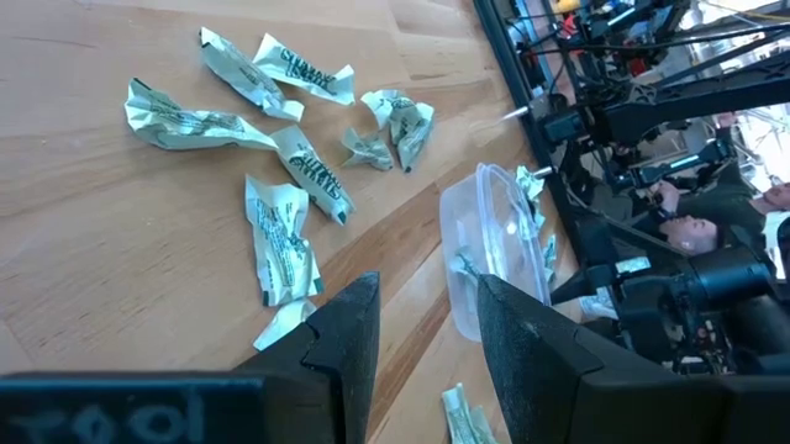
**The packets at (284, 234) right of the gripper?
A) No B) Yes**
A

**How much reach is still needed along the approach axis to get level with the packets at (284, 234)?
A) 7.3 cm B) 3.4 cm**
A

